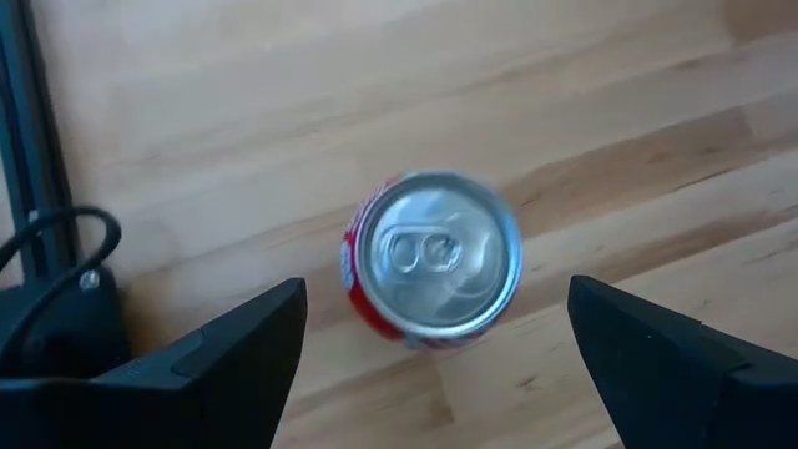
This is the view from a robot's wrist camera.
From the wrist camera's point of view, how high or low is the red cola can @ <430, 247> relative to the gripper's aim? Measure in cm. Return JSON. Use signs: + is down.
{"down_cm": -0.3}
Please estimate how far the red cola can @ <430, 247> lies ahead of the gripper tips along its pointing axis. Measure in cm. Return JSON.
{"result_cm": 2.8}
